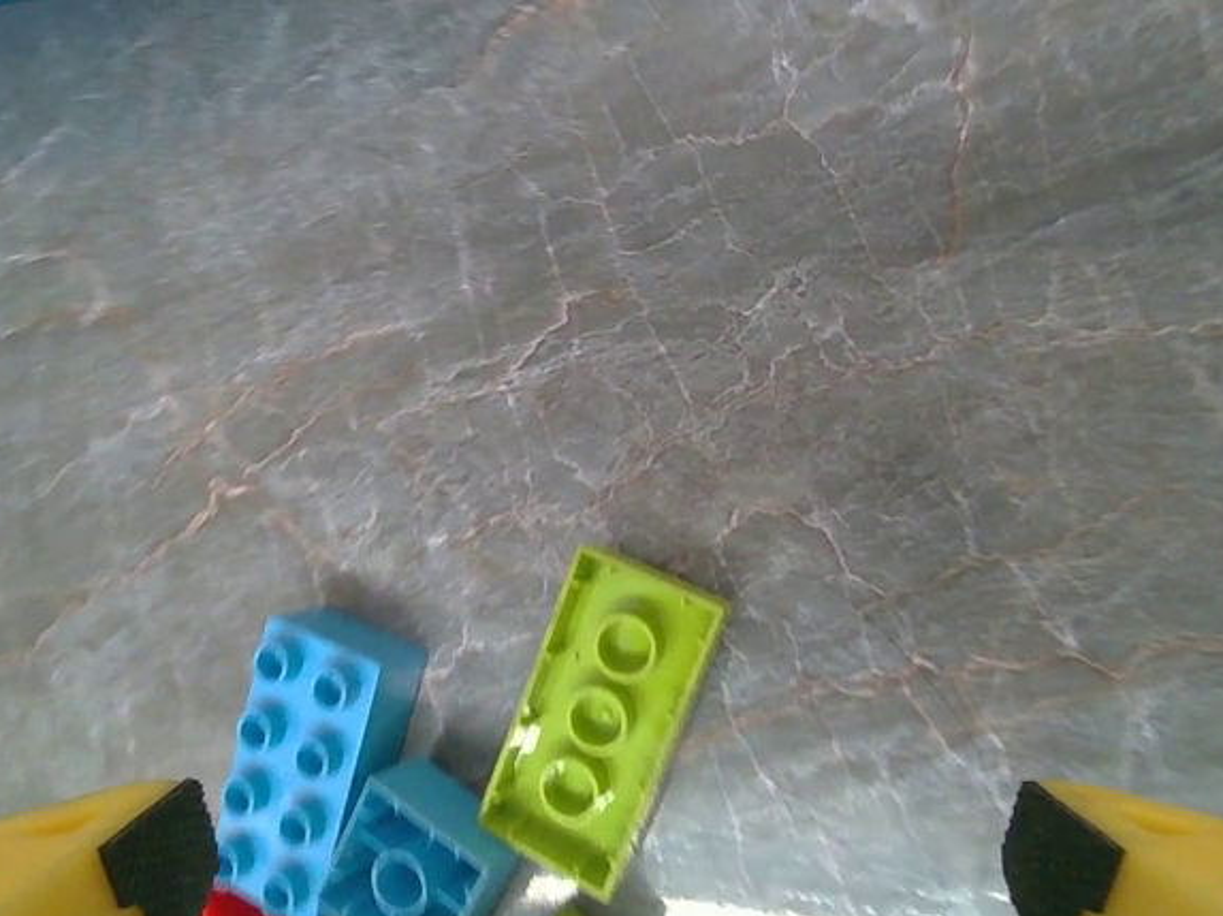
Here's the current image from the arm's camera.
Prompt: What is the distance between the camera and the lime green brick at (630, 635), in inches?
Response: The lime green brick at (630, 635) sits about 6.6 in away.

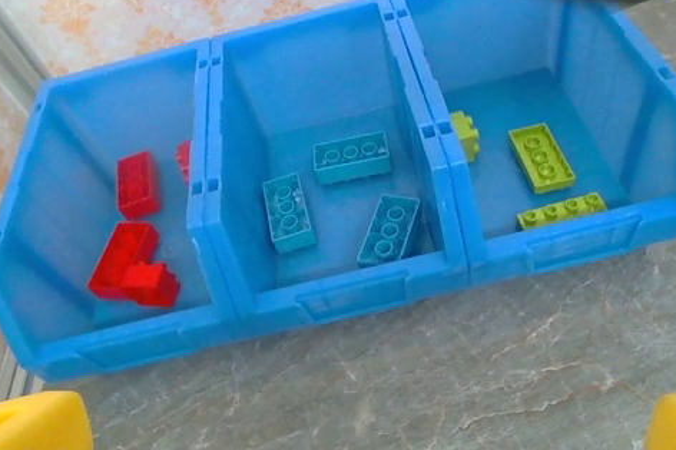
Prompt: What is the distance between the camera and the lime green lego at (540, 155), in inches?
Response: The lime green lego at (540, 155) sits about 17.9 in away.

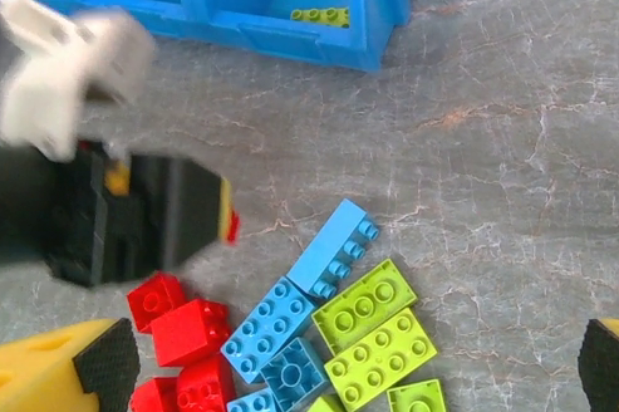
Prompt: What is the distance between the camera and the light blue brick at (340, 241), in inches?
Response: The light blue brick at (340, 241) sits about 12.5 in away.

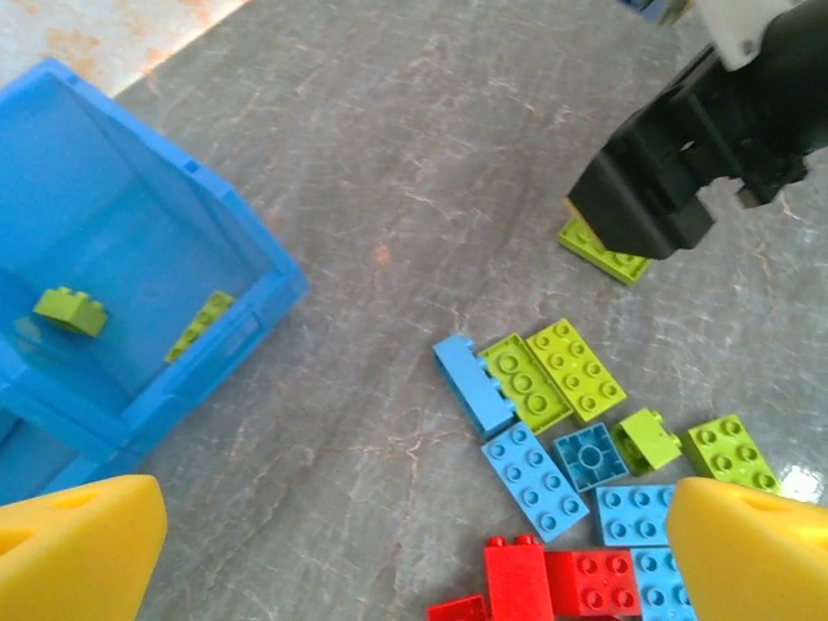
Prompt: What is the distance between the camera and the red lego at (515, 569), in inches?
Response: The red lego at (515, 569) sits about 10.6 in away.

